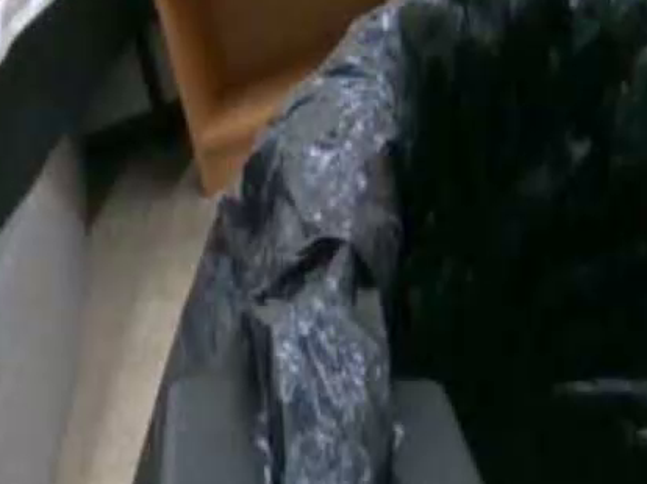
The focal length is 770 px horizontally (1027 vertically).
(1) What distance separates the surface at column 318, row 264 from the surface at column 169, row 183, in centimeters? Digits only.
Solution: 125.0
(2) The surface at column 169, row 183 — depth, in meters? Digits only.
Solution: 1.342
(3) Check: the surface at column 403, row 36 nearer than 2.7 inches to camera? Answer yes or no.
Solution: no
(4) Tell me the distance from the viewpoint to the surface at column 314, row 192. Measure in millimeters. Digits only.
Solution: 133
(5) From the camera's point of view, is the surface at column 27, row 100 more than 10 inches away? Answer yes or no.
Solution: yes
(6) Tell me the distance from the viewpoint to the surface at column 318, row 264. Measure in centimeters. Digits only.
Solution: 12.4
